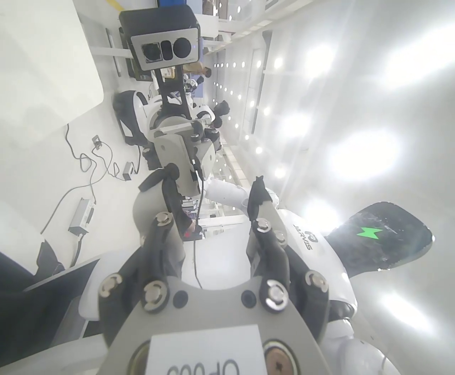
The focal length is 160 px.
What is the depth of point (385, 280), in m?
3.00
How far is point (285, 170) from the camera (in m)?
4.98
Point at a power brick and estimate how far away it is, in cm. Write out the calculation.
Position in the image: (79, 216)
Edge pixels: (76, 235), (89, 199)
Apparent size = sqrt((89 - 76)^2 + (235 - 199)^2) = 38 px
Actual size ≈ 29.0 cm
Depth = focal length * actual size / apparent size = 160 * 29.0 / 38 = 122.1 cm
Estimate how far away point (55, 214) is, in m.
1.07
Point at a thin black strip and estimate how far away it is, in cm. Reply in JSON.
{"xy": [194, 259], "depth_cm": 38.7}
